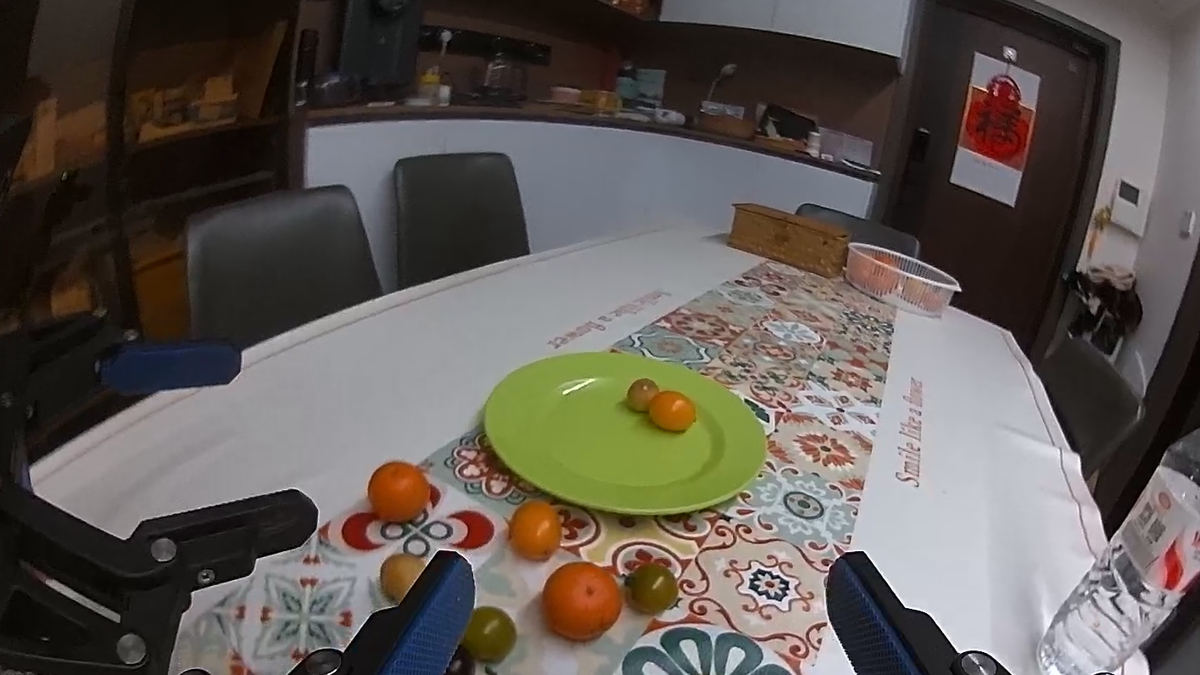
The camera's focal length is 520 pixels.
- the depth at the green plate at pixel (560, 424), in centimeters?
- roughly 40 centimeters
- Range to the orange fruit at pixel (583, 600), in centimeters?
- roughly 24 centimeters
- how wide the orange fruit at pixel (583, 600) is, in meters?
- roughly 0.04 meters
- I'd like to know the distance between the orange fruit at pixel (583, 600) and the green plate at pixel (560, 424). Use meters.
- roughly 0.19 meters
